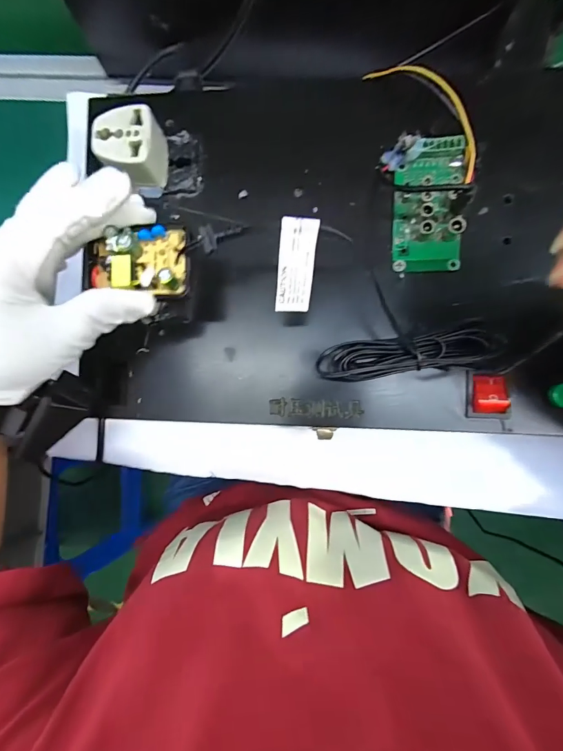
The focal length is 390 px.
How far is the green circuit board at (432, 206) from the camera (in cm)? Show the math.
Edge pixels: (433, 138), (430, 272)
Real size: about 8.2 cm
Size in the image = sqrt((433 - 430)^2 + (272 - 138)^2) = 134 px
Depth = focal length * real size / size in the image = 390 * 8.2 / 134 = 23.9 cm
